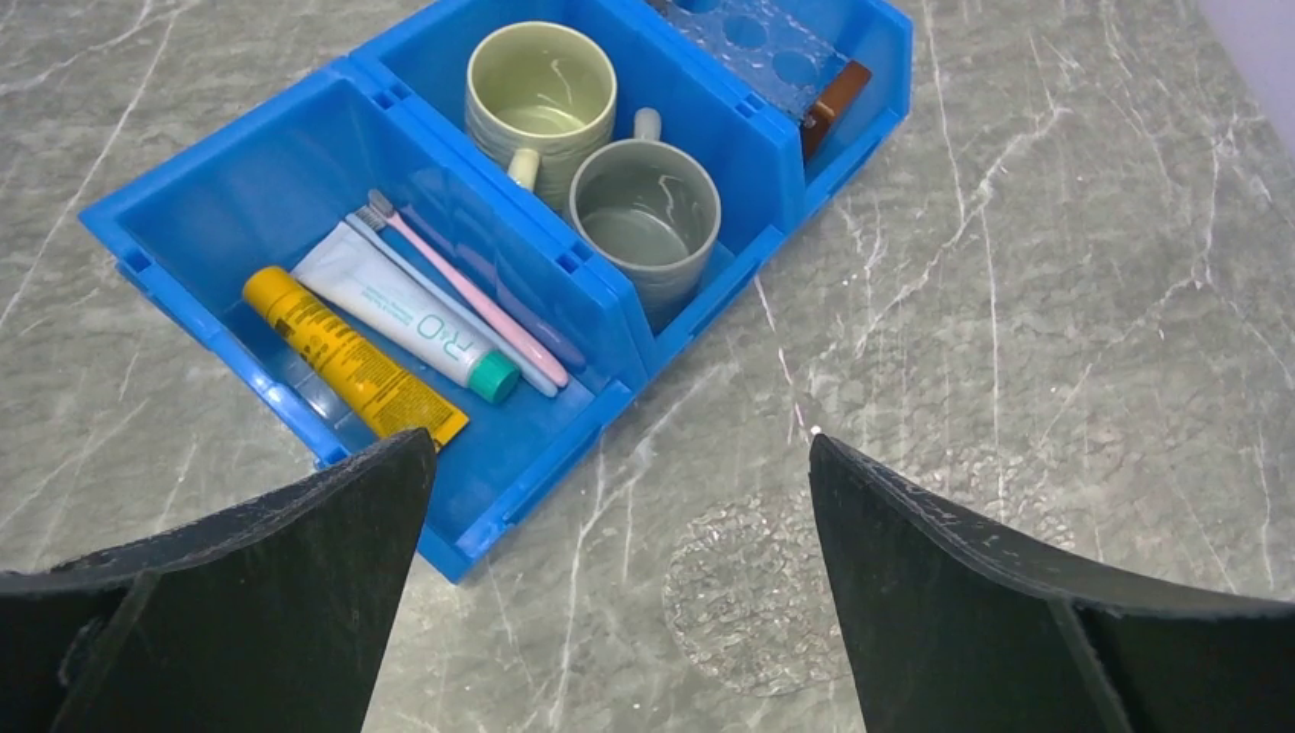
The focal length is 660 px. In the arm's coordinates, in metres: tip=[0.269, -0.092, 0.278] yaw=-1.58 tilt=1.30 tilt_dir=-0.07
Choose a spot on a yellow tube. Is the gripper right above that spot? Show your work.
Yellow tube: at (397, 405)
Going straight down, the gripper lands at: (547, 573)
Error right in the picture ≈ -0.095 m
Error up in the picture ≈ 0.090 m
Picture right, in the arm's axes = (cos(yaw), sin(yaw)) = (cos(-1.58), sin(-1.58)) = (-0.009, -1.000)
Picture up, in the arm's axes = (-sin(yaw), cos(yaw)) = (1.000, -0.009)
Move = error right · picture right + error up · picture up = -0.095 · (-0.009, -1.000) + 0.090 · (1.000, -0.009) = (0.091, 0.094) m
New position = tip + move = (0.269, -0.092) + (0.091, 0.094) = (0.360, 0.002) m
Distance to move = √(0.091² + 0.094²) = 0.131 m
Lined up (within 0.02 m)? 0.131 ≥ 0.02, so no
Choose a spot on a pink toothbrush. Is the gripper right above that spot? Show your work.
Pink toothbrush: at (379, 209)
Going straight down, the gripper lands at: (547, 573)
Error right in the picture ≈ -0.127 m
Error up in the picture ≈ 0.226 m
Picture right, in the arm's axes = (cos(yaw), sin(yaw)) = (cos(-1.58), sin(-1.58)) = (-0.009, -1.000)
Picture up, in the arm's axes = (-sin(yaw), cos(yaw)) = (1.000, -0.009)
Move = error right · picture right + error up · picture up = -0.127 · (-0.009, -1.000) + 0.226 · (1.000, -0.009) = (0.227, 0.125) m
New position = tip + move = (0.269, -0.092) + (0.227, 0.125) = (0.496, 0.033) m
Distance to move = √(0.227² + 0.125²) = 0.259 m
Lined up (within 0.02 m)? 0.259 ≥ 0.02, so no
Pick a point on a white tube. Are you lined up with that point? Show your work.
White tube: at (344, 271)
Going straight down, the gripper lands at: (547, 573)
Error right in the picture ≈ -0.141 m
Error up in the picture ≈ 0.176 m
Picture right, in the arm's axes = (cos(yaw), sin(yaw)) = (cos(-1.58), sin(-1.58)) = (-0.009, -1.000)
Picture up, in the arm's axes = (-sin(yaw), cos(yaw)) = (1.000, -0.009)
Move = error right · picture right + error up · picture up = -0.141 · (-0.009, -1.000) + 0.176 · (1.000, -0.009) = (0.177, 0.139) m
New position = tip + move = (0.269, -0.092) + (0.177, 0.139) = (0.446, 0.047) m
Distance to move = √(0.177² + 0.139²) = 0.225 m
Lined up (within 0.02 m)? 0.225 ≥ 0.02, so no
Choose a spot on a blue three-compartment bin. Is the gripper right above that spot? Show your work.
Blue three-compartment bin: at (226, 213)
Going straight down, the gripper lands at: (547, 573)
Error right in the picture ≈ -0.188 m
Error up in the picture ≈ 0.171 m
Picture right, in the arm's axes = (cos(yaw), sin(yaw)) = (cos(-1.58), sin(-1.58)) = (-0.009, -1.000)
Picture up, in the arm's axes = (-sin(yaw), cos(yaw)) = (1.000, -0.009)
Move = error right · picture right + error up · picture up = -0.188 · (-0.009, -1.000) + 0.171 · (1.000, -0.009) = (0.173, 0.186) m
New position = tip + move = (0.269, -0.092) + (0.173, 0.186) = (0.442, 0.094) m
Distance to move = √(0.173² + 0.186²) = 0.254 m
Lined up (within 0.02 m)? 0.254 ≥ 0.02, so no
